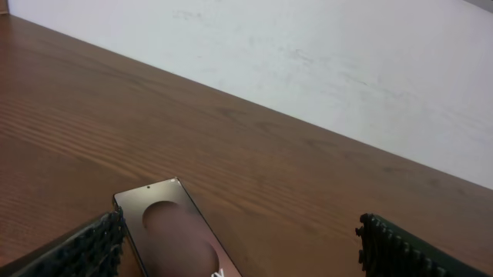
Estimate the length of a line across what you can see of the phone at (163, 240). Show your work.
Actual span ≈ 7.4 cm
Endpoints: (135, 252), (206, 223)
Span in pixels = √((206 - 135)² + (252 - 223)²) = 77 px
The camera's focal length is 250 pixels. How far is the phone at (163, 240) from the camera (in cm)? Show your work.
Distance = focal length · actual span / span in pixels = 250 · 7.4 / 77 = 24.0 cm
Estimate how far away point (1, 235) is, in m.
0.208
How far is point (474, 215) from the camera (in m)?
0.543
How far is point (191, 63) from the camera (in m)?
0.579
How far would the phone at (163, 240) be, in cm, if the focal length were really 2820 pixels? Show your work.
Distance = focal length · actual span / span in pixels = 2820 · 7.4 / 77 = 271.0 cm
